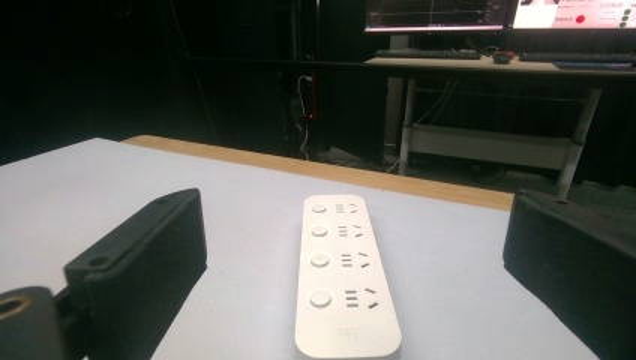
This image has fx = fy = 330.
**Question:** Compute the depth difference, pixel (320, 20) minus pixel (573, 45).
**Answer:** 0.69 m

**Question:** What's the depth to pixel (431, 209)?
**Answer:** 0.41 m

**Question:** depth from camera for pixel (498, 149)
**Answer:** 1.65 m

